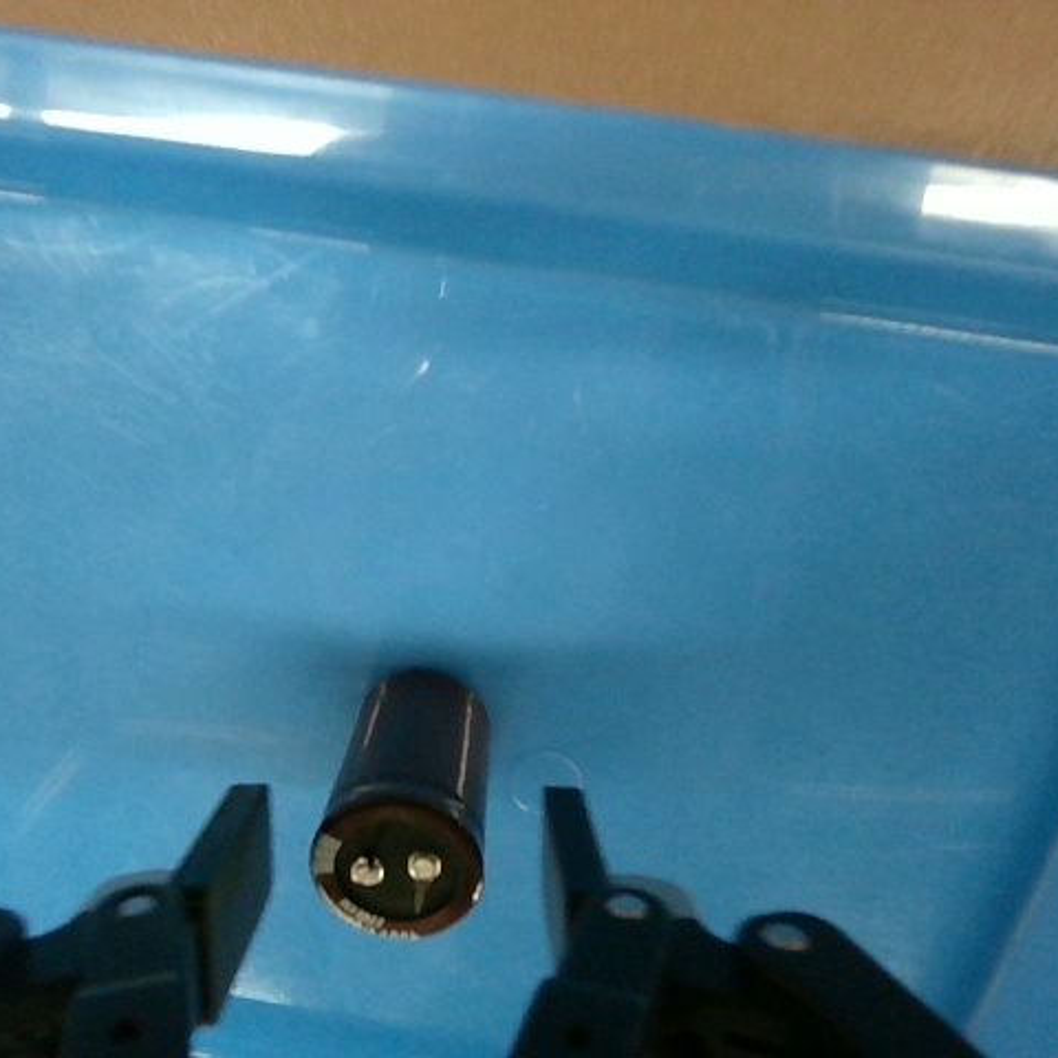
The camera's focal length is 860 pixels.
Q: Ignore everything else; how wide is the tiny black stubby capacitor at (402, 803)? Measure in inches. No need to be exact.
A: 1 in
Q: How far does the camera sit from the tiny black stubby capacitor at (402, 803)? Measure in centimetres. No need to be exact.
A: 14 cm
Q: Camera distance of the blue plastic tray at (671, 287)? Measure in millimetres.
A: 156 mm
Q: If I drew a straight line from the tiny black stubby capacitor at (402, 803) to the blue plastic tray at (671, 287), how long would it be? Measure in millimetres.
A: 102 mm
